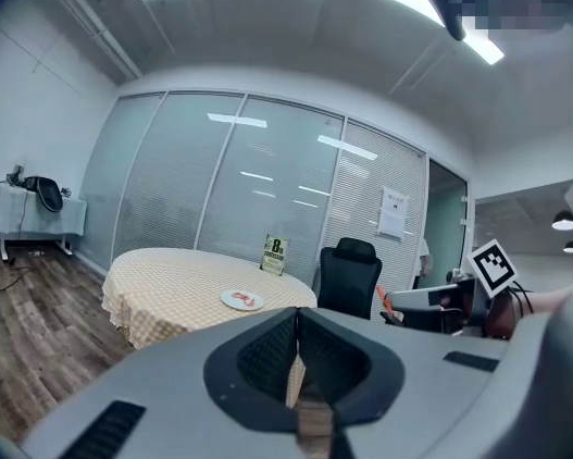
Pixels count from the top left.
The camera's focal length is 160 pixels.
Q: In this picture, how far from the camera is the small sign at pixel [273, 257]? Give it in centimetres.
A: 108.1
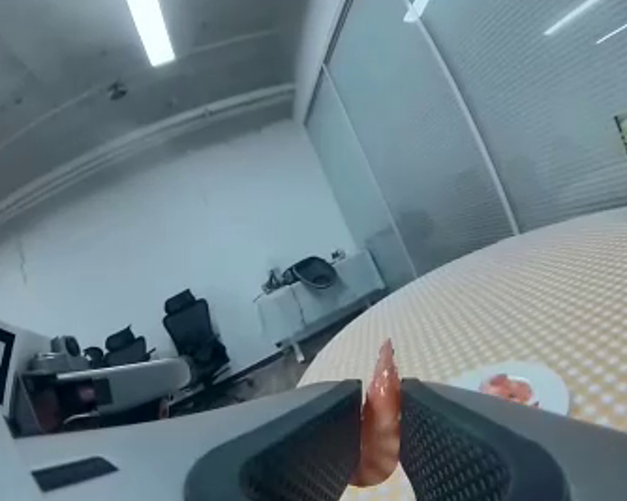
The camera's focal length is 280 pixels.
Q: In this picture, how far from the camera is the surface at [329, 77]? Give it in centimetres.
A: 210.6
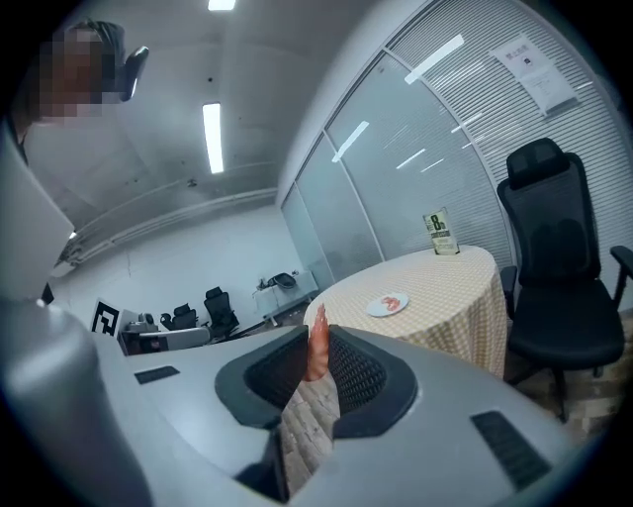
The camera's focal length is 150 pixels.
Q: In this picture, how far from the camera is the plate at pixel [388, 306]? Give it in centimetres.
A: 47.7
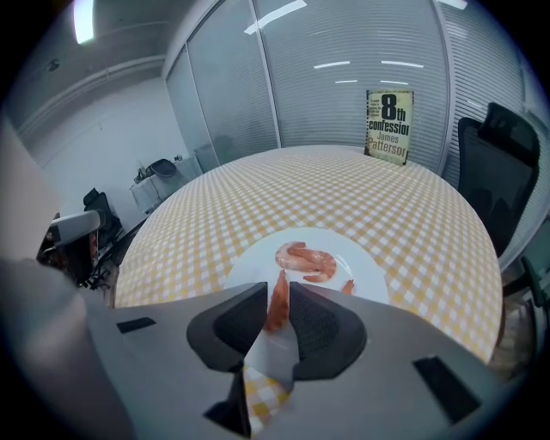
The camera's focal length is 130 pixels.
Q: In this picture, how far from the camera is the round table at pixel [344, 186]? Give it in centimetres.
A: 25.8
